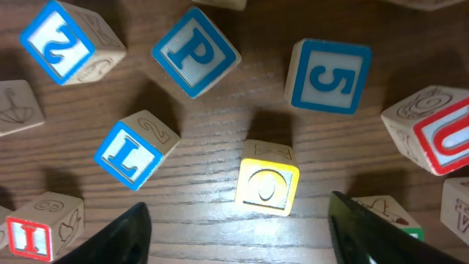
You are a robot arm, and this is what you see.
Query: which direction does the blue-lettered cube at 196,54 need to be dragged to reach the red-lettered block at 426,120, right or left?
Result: Right.
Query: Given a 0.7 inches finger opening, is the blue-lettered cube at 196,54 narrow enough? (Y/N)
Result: N.
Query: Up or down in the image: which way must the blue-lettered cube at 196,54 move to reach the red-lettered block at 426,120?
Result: Down.
